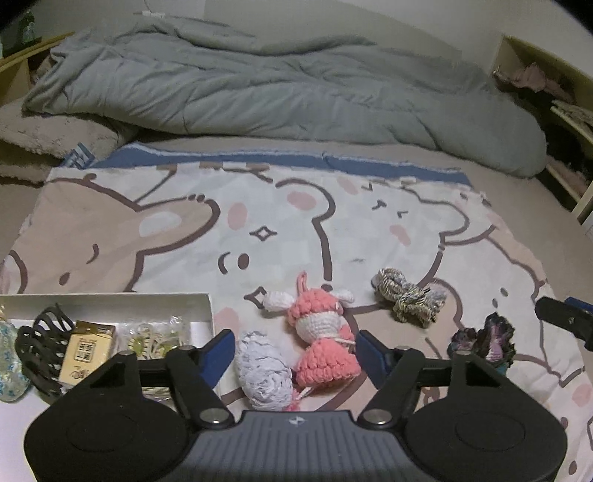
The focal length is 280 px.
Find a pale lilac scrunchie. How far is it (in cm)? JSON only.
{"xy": [263, 375], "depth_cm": 21.1}
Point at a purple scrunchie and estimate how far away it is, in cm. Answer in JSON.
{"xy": [486, 336], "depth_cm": 25.7}
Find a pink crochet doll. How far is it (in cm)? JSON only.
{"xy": [322, 334], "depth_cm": 26.1}
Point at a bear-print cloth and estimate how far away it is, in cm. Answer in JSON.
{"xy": [167, 230], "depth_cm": 35.4}
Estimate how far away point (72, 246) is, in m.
0.308
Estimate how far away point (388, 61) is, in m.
0.725
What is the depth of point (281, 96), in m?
0.553
